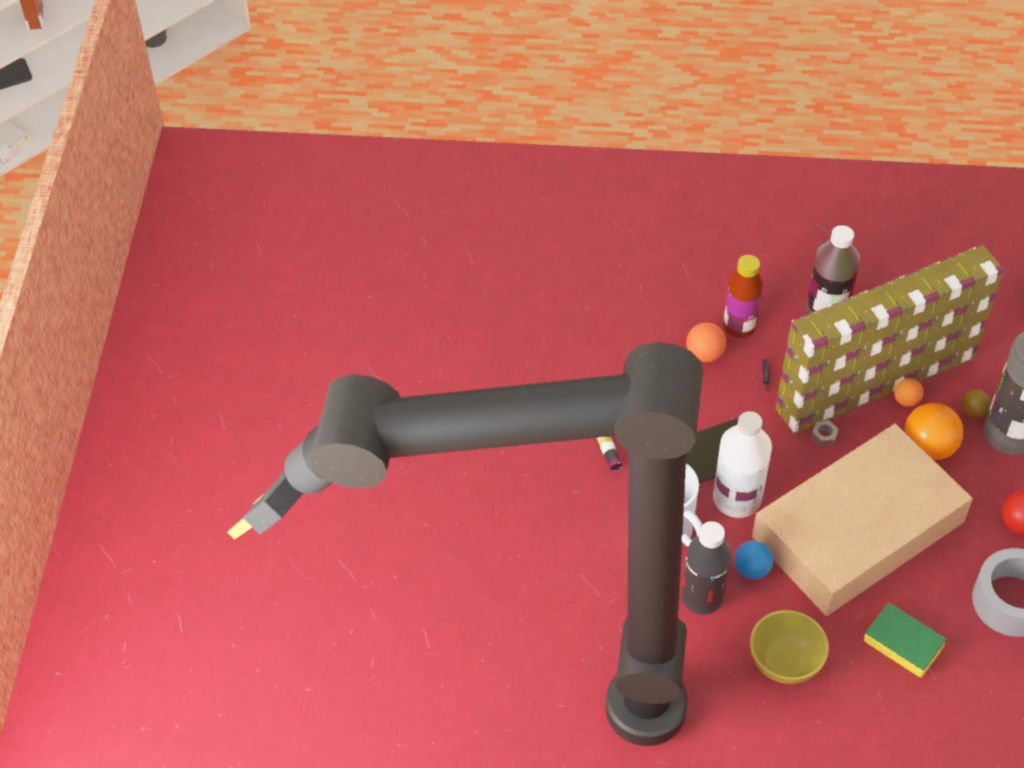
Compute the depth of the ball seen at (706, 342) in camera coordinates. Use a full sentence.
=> Seen from the camera, the ball seen at (706, 342) lies at a depth of 2.56 metres.
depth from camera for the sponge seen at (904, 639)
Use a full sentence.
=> Judging by eye, the sponge seen at (904, 639) is 2.31 metres from the camera.
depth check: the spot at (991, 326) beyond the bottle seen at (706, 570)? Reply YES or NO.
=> YES
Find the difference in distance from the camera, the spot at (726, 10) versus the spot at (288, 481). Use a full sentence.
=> The extra depth of the spot at (726, 10) over the spot at (288, 481) is 2.24 metres.
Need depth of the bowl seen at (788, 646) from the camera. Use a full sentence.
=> From where the picture was taken, the bowl seen at (788, 646) is about 2.32 metres away.
